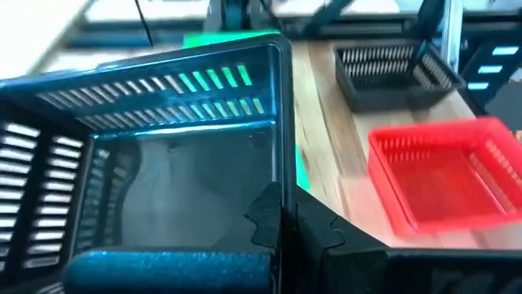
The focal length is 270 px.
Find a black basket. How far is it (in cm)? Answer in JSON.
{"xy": [395, 77], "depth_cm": 44.9}
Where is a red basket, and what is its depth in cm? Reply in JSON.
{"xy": [444, 167], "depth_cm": 32.3}
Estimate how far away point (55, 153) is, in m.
0.194
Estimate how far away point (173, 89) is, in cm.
16.2
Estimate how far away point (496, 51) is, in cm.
52.8
